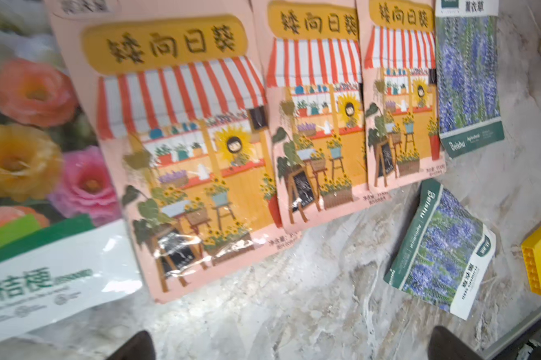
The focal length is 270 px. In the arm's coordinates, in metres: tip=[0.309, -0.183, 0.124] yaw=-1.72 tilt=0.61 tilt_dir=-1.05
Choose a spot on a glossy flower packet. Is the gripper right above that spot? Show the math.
Glossy flower packet: pixel (302, 3)
Where the gripper would land: (219, 252)
Gap right in the picture ≈ 0.063 m
Gap up in the picture ≈ 0.162 m
Picture right, in the arm's axes = (cos(yaw), sin(yaw)) = (cos(-1.72), sin(-1.72)) = (-0.149, -0.989)
Picture up, in the arm's axes = (-sin(yaw), cos(yaw)) = (0.989, -0.149)
Move = gap right * picture right + gap up * picture up = 0.063 * (-0.149, -0.989) + 0.162 * (0.989, -0.149) = (0.151, -0.086) m
New position = tip + move = (0.309, -0.183) + (0.151, -0.086) = (0.460, -0.269) m
Length of the move = sqrt(0.151^2 + (-0.086)^2) = 0.174 m
Lined up (within 0.02 m)? 0.174 >= 0.02, so no
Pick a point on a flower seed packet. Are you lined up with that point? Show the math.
Flower seed packet: pixel (448, 247)
Where the gripper would land: (219, 252)
Gap right in the picture ≈ 0.256 m
Gap up in the picture ≈ -0.036 m
Picture right, in the arm's axes = (cos(yaw), sin(yaw)) = (cos(-1.72), sin(-1.72)) = (-0.149, -0.989)
Picture up, in the arm's axes = (-sin(yaw), cos(yaw)) = (0.989, -0.149)
Move = gap right * picture right + gap up * picture up = 0.256 * (-0.149, -0.989) + (-0.036) * (0.989, -0.149) = (-0.074, -0.248) m
New position = tip + move = (0.309, -0.183) + (-0.074, -0.248) = (0.235, -0.431) m
Length of the move = sqrt((-0.074)^2 + (-0.248)^2) = 0.259 m
Lined up (within 0.02 m)? 0.259 >= 0.02, so no
